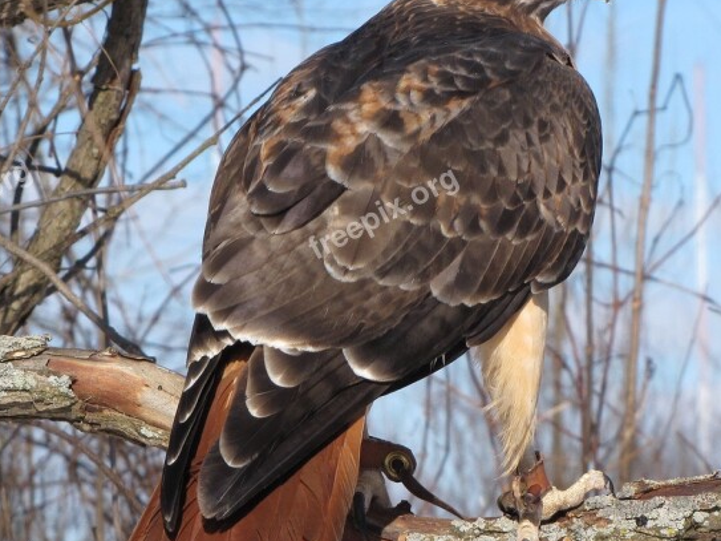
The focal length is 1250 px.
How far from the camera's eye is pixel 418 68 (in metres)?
4.01

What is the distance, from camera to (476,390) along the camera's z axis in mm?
5189

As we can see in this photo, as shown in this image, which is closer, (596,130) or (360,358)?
(360,358)

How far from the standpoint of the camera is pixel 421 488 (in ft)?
12.4

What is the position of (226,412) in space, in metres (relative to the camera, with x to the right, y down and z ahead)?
(-0.35, 0.37, 3.29)

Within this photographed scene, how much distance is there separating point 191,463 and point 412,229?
934mm

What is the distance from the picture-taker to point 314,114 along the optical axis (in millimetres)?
3916

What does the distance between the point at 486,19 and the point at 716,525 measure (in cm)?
231

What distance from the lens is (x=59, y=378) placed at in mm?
3525

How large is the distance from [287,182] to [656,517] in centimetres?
138

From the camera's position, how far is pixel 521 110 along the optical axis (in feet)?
13.3

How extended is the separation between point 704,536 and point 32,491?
358 cm

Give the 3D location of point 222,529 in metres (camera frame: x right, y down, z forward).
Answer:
(-0.34, 0.65, 3.15)

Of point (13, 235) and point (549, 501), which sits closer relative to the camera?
point (549, 501)

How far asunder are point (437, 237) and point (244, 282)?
627 mm

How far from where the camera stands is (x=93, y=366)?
3.56 meters

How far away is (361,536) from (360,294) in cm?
68

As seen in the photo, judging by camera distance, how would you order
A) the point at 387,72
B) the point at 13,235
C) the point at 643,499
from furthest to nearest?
the point at 13,235 > the point at 387,72 > the point at 643,499

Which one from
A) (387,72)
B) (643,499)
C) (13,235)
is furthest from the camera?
(13,235)

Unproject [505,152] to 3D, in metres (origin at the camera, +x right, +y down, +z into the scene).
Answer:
(0.46, -0.38, 3.95)

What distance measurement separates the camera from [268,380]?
322 centimetres

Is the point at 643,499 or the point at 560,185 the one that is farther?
the point at 560,185

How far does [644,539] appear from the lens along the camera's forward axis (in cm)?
325
